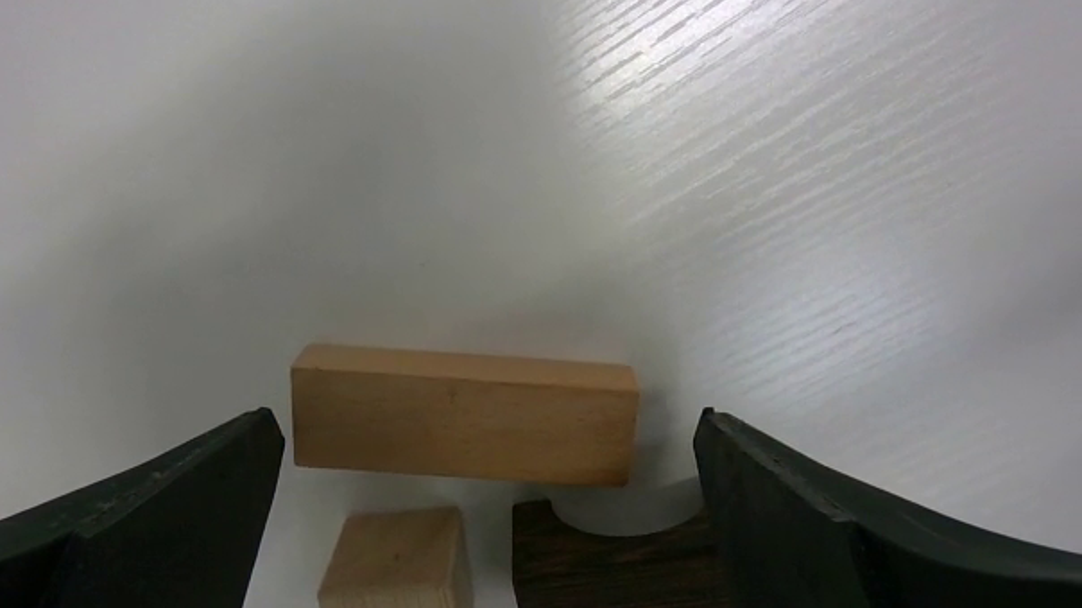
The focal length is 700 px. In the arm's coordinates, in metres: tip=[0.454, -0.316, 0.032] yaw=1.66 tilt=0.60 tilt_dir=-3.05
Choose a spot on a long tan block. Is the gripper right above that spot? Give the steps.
Long tan block: at (464, 415)
Going straight down, the gripper lands at: (484, 420)
Offset right in the picture ≈ -0.005 m
Offset up in the picture ≈ 0.001 m
Picture right, in the arm's axes = (cos(yaw), sin(yaw)) = (cos(1.66), sin(1.66)) = (-0.089, 0.996)
Picture up, in the arm's axes = (-sin(yaw), cos(yaw)) = (-0.996, -0.089)
Move = offset right × picture right + offset up × picture up = -0.005 × (-0.089, 0.996) + 0.001 × (-0.996, -0.089) = (-0.001, -0.005) m
New position = tip + move = (0.454, -0.316) + (-0.001, -0.005) = (0.453, -0.321) m
Length of the move = √((-0.001)² + (-0.005)²) = 0.005 m
Lined up (within 0.02 m)? 0.005 < 0.02, so yes
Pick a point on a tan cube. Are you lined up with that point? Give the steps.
Tan cube: at (398, 596)
Going straight down, the gripper lands at: (484, 420)
Offset right in the picture ≈ -0.019 m
Offset up in the picture ≈ -0.034 m
Picture right, in the arm's axes = (cos(yaw), sin(yaw)) = (cos(1.66), sin(1.66)) = (-0.089, 0.996)
Picture up, in the arm's axes = (-sin(yaw), cos(yaw)) = (-0.996, -0.089)
Move = offset right × picture right + offset up × picture up = -0.019 × (-0.089, 0.996) + (-0.034) × (-0.996, -0.089) = (0.036, -0.016) m
New position = tip + move = (0.454, -0.316) + (0.036, -0.016) = (0.490, -0.332) m
Length of the move = √(0.036² + (-0.016)²) = 0.039 m
Lined up (within 0.02 m)? 0.039 ≥ 0.02, so no
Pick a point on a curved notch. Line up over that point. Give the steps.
Curved notch: at (626, 585)
Going straight down, the gripper lands at: (484, 420)
Offset right in the picture ≈ 0.029 m
Offset up in the picture ≈ -0.033 m
Picture right, in the arm's axes = (cos(yaw), sin(yaw)) = (cos(1.66), sin(1.66)) = (-0.089, 0.996)
Picture up, in the arm's axes = (-sin(yaw), cos(yaw)) = (-0.996, -0.089)
Move = offset right × picture right + offset up × picture up = 0.029 × (-0.089, 0.996) + (-0.033) × (-0.996, -0.089) = (0.030, 0.032) m
New position = tip + move = (0.454, -0.316) + (0.030, 0.032) = (0.484, -0.284) m
Length of the move = √(0.030² + 0.032²) = 0.044 m
Lined up already (within 0.02 m)? 0.044 ≥ 0.02, so no
